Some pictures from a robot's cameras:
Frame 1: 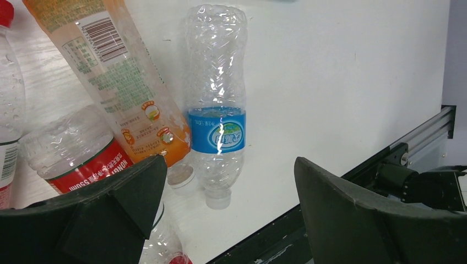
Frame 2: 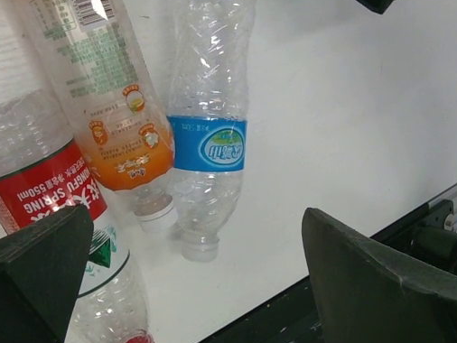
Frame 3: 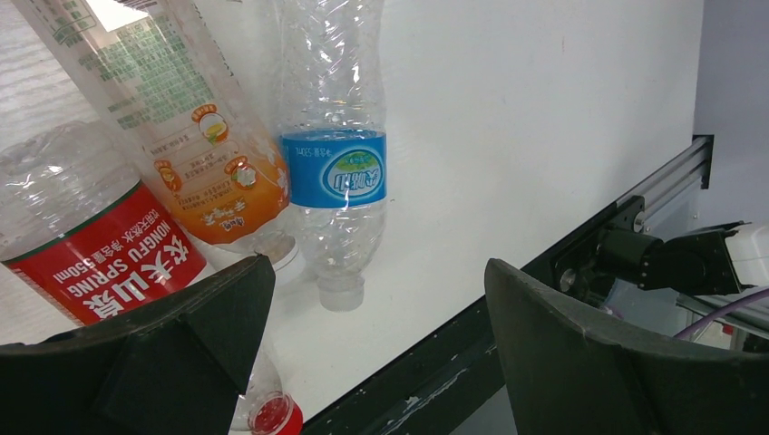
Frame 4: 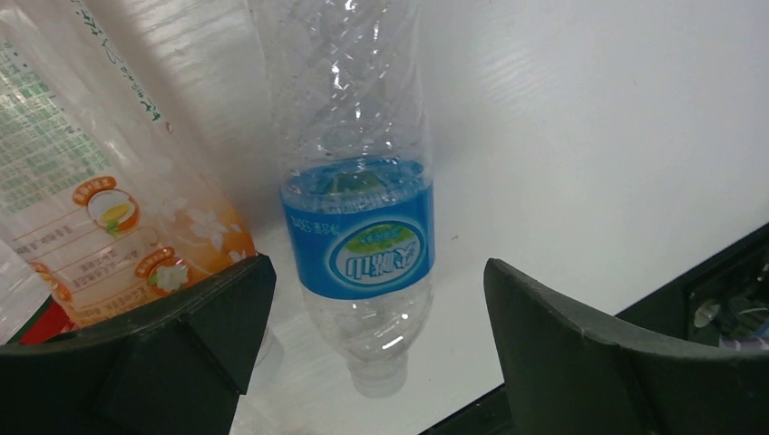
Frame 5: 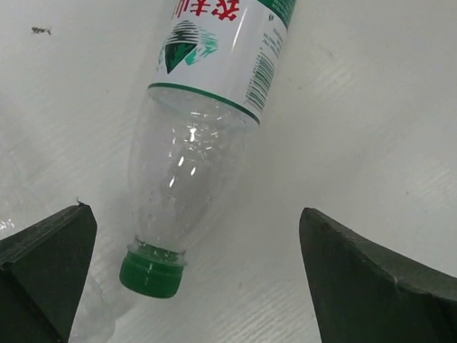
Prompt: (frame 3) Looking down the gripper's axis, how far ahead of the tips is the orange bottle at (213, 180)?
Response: Around 0.047 m forward.

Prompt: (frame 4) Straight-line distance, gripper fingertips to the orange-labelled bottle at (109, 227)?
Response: That's about 0.087 m.

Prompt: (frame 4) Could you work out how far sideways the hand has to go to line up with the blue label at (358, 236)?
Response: I'd say 0.007 m to the left.

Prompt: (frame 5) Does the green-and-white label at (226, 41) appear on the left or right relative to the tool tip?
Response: I'd say right.

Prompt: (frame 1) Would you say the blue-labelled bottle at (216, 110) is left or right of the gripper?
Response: The answer is left.

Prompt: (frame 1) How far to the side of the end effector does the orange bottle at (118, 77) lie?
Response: Probably 0.091 m to the left.

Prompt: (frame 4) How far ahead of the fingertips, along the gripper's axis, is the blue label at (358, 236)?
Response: The blue label at (358, 236): 0.007 m.

